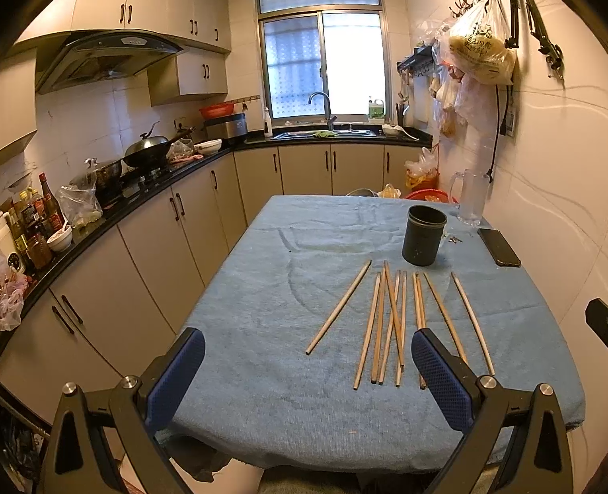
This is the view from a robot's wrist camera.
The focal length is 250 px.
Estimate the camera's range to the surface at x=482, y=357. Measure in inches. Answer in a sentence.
Seen from the camera, the surface at x=482, y=357 lies at a depth of 10.2 in.
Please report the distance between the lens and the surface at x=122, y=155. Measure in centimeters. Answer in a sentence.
Measured from the camera, the surface at x=122, y=155 is 120.3 cm away.
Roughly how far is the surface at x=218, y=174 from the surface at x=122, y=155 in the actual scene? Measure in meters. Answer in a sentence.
The Euclidean distance from the surface at x=218, y=174 to the surface at x=122, y=155 measures 0.714 m.
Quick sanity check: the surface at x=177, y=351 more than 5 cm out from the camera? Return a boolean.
true
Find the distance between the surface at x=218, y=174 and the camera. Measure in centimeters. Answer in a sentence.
The surface at x=218, y=174 has a depth from the camera of 153.6 cm.
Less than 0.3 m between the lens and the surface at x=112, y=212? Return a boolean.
false
